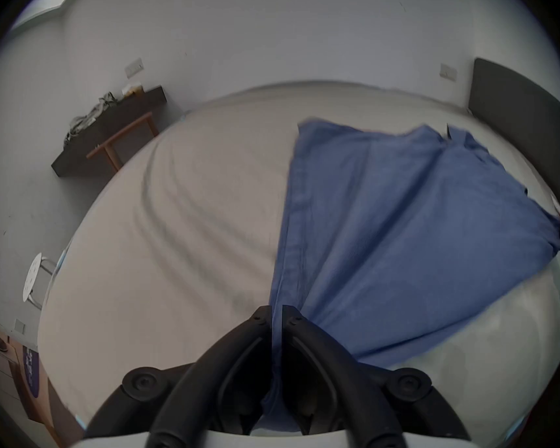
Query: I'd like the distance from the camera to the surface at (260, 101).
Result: approx. 71.3 centimeters
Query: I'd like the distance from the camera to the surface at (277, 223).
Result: approx. 23.2 centimeters
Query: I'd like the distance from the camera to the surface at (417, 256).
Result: approx. 16.4 centimeters
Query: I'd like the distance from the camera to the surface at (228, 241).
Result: approx. 22.3 centimeters
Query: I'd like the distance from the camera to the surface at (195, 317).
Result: approx. 16.3 centimeters
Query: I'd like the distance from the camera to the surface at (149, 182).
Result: approx. 36.6 centimeters
